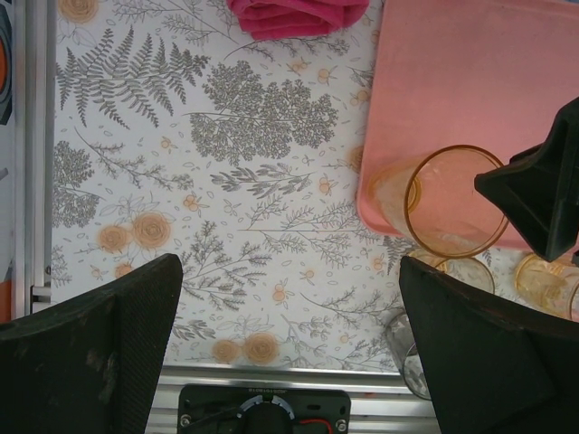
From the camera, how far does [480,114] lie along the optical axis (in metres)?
0.39

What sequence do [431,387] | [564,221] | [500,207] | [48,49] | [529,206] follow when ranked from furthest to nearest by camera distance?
[48,49] → [500,207] → [529,206] → [564,221] → [431,387]

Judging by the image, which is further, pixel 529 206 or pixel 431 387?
pixel 529 206

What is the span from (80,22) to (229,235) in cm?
26.1

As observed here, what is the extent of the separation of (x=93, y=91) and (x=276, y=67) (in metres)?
0.19

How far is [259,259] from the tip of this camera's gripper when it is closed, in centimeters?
24.8

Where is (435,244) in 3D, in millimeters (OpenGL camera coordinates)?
(118, -21, -280)

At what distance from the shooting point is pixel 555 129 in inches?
6.57

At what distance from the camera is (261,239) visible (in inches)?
15.39

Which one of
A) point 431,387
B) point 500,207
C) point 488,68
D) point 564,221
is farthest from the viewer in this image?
point 488,68

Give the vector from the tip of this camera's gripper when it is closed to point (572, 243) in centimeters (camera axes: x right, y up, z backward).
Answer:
(16.5, 0.4, -5.5)

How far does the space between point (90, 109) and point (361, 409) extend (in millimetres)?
455

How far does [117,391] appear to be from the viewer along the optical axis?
0.309 feet

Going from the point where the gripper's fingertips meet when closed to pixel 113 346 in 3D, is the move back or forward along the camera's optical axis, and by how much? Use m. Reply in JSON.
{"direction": "back", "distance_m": 0.057}

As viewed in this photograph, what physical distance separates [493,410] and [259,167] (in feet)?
1.07

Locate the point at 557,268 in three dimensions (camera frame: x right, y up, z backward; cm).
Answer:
(28.2, -5.2, -36.4)

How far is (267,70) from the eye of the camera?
37.0 cm

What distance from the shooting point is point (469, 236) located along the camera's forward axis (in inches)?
11.04

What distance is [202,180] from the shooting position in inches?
14.89

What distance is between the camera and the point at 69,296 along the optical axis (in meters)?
0.38

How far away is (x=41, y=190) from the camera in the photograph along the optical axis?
1.225 feet

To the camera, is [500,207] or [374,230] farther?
[374,230]

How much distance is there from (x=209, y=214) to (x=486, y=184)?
0.861 feet

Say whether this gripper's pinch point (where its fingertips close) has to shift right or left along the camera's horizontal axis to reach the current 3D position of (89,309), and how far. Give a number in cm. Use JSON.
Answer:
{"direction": "left", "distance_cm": 4.9}

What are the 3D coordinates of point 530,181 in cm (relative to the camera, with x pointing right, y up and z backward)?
(14.8, 2.2, -21.3)

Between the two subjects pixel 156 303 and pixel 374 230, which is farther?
pixel 374 230

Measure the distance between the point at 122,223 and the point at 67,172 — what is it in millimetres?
77
